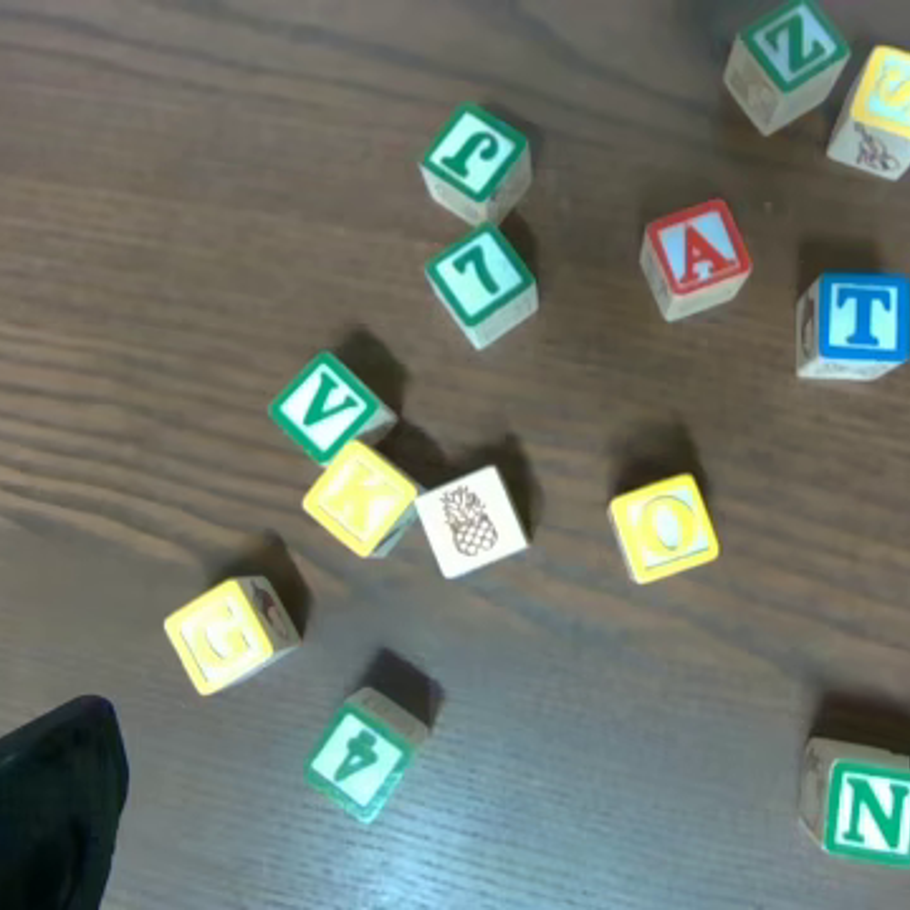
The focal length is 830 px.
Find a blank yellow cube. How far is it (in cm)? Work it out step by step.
Pixel: (233, 633)
Edge pixels: (180, 659), (282, 604)
Size in the image = √((282 − 180)² + (659 − 604)²) = 116 px
True size ≈ 3.9 cm
Depth = focal length × true size ÷ size in the image = 830 × 3.9 ÷ 116 = 27.9 cm
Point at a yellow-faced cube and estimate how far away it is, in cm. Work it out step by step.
Pixel: (661, 514)
Edge pixels: (621, 543), (709, 513)
Size in the image = √((709 − 621)² + (543 − 513)²) = 93 px
True size ≈ 3.1 cm
Depth = focal length × true size ÷ size in the image = 830 × 3.1 ÷ 93 = 27.7 cm
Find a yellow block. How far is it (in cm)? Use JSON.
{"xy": [906, 84], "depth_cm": 28.7}
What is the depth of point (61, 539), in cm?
32.2
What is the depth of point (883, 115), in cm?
28.7
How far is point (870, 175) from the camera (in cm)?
31.5
